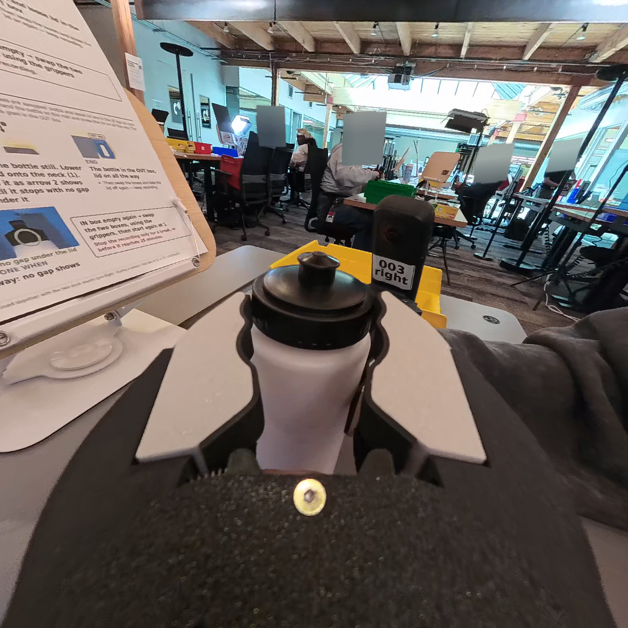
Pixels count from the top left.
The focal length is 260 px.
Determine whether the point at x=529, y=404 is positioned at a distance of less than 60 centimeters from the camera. Yes
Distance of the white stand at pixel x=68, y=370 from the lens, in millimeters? ~319 millimeters
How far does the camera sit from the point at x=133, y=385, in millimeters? ~76 millimeters
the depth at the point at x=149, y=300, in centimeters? ~49.0 centimeters
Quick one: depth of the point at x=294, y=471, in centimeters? ~15.2 centimeters
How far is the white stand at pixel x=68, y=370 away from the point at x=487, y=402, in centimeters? ~42.7 centimeters
